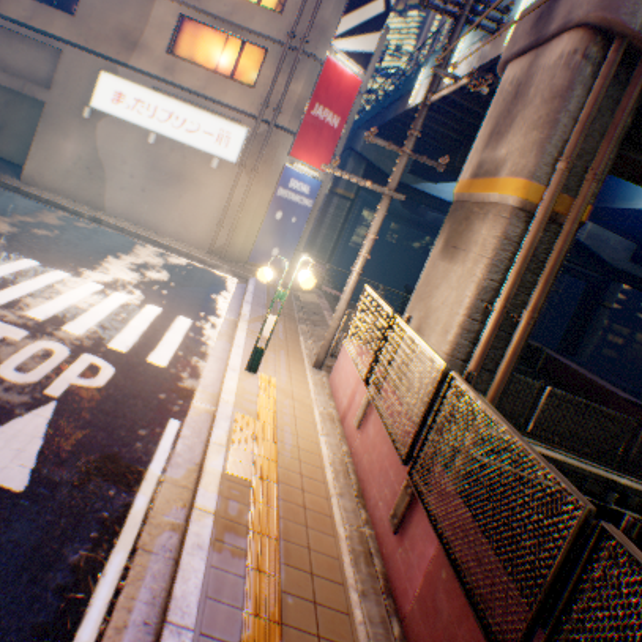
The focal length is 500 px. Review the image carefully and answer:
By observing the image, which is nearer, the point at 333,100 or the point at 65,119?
the point at 65,119

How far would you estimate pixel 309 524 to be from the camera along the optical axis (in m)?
6.01

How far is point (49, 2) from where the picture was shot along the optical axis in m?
17.7

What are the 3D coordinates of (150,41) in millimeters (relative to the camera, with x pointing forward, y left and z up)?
(17819, 6638, 10874)

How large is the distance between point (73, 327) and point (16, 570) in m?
5.27

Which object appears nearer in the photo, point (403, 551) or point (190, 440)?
point (403, 551)

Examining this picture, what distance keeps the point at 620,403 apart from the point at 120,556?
1789cm

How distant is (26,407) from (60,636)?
300 centimetres

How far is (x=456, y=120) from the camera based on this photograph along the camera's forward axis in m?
23.3

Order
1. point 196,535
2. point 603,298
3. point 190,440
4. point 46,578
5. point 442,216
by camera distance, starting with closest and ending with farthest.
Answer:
1. point 46,578
2. point 196,535
3. point 190,440
4. point 603,298
5. point 442,216

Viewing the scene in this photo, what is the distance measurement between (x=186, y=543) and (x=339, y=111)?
19612 mm

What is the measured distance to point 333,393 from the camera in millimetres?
10127

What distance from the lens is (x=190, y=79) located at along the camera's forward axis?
18.3m

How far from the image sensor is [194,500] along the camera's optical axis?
549 centimetres

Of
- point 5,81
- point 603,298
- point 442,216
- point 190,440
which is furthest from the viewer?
point 442,216

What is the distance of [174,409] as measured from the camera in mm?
7500

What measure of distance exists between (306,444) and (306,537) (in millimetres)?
2103

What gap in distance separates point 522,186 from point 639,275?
33.6 meters

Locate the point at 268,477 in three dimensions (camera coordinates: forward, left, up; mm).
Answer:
(6501, 676, -1870)

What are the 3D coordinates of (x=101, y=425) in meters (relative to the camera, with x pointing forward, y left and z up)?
(6.33, 2.77, -1.28)

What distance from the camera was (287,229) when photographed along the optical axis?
21.8m

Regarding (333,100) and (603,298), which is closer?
(333,100)

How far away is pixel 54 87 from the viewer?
17.9m
